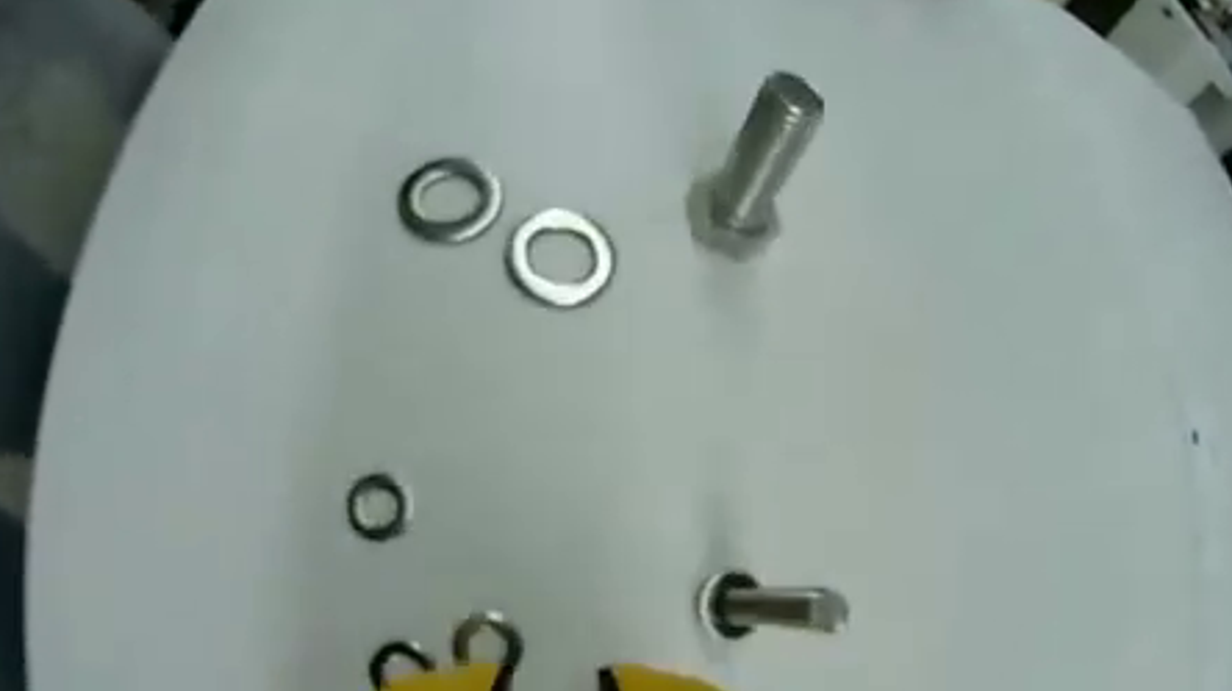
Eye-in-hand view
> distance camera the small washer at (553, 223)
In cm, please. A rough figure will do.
19 centimeters.
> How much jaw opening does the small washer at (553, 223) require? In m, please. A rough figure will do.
0.03 meters.
